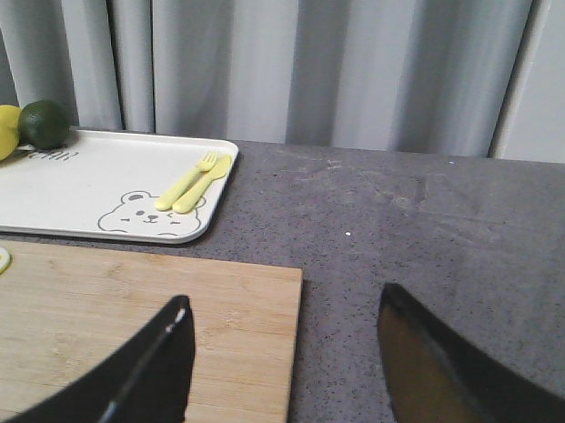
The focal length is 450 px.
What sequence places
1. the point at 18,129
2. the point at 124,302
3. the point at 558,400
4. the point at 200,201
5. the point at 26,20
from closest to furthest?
the point at 558,400 < the point at 124,302 < the point at 200,201 < the point at 18,129 < the point at 26,20

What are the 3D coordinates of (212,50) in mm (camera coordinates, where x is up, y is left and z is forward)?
(255, 111, 705)

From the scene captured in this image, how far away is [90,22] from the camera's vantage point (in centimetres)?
64.9

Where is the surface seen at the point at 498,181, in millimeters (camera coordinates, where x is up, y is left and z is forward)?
(42, -303, 633)

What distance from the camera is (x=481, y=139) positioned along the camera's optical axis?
702mm

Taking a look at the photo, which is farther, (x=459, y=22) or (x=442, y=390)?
(x=459, y=22)

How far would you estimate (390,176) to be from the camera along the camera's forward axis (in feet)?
2.08

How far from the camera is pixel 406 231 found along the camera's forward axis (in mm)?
518

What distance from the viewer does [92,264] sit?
422 millimetres

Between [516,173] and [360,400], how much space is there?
47.4cm

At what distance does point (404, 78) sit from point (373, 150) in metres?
0.12

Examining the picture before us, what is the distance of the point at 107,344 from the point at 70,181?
0.31m

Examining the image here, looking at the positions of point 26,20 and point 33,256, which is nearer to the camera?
point 33,256

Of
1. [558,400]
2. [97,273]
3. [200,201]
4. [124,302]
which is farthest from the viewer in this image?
[200,201]

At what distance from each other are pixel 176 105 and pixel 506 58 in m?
0.50

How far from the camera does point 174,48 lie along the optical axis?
670 mm

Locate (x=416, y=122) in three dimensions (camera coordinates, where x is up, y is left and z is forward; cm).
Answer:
(14.1, -21.2, 71.0)

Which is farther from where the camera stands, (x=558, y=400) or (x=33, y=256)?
(x=33, y=256)

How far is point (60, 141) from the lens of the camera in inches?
25.92

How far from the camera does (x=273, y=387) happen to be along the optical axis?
1.033ft

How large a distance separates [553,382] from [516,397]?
0.35 m

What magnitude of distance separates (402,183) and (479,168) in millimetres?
137

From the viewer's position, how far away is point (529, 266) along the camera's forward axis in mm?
469
